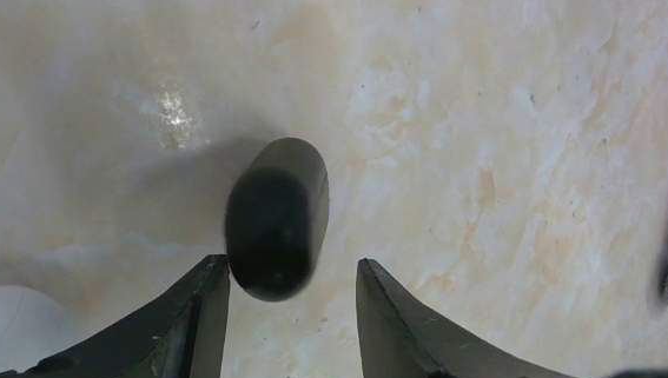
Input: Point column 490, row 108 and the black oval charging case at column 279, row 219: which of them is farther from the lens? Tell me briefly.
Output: Point column 490, row 108 is further.
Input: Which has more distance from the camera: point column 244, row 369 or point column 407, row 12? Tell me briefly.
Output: Probably point column 407, row 12.
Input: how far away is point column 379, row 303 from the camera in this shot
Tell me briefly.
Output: 10.8 centimeters or so.
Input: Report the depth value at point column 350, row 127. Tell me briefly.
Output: Approximately 20.8 centimeters.
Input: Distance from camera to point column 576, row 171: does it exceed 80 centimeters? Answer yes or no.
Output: No.
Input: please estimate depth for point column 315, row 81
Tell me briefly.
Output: Its depth is about 19.6 centimeters.
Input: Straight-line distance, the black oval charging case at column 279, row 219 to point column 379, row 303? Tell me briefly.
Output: Just about 3.7 centimeters.
